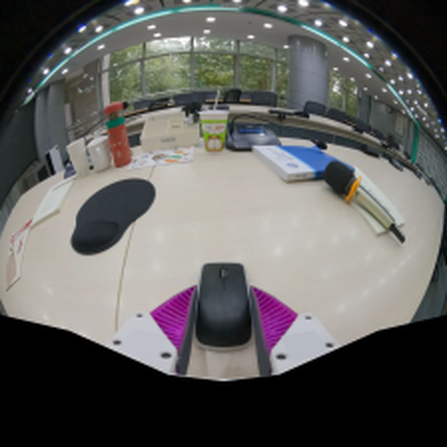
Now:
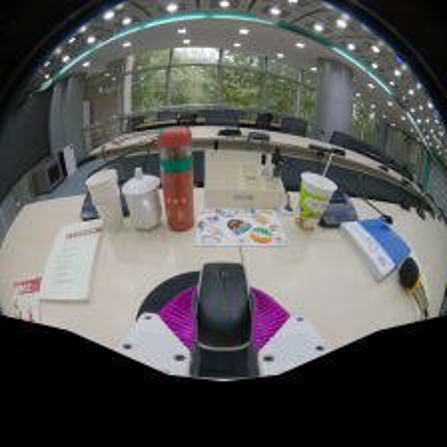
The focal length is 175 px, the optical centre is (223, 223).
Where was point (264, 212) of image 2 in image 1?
[184, 148]
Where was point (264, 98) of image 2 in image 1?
[239, 78]
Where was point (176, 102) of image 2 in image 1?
[155, 91]
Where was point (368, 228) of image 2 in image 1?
[287, 149]
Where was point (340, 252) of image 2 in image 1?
[243, 163]
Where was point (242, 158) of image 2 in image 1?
[171, 116]
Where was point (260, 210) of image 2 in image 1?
[182, 147]
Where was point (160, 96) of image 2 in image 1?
[139, 88]
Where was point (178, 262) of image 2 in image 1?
[113, 179]
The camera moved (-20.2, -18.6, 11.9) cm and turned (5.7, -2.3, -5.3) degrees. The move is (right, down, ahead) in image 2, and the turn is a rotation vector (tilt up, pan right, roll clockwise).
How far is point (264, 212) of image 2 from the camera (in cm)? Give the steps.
Match in image 1: (184, 148)
Lens distortion: too large to triangulate
Estimated depth ≈ 47.3 cm
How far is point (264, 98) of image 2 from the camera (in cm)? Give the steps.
Match in image 1: (239, 78)
Lens distortion: too large to triangulate
Estimated depth ≈ 387.4 cm
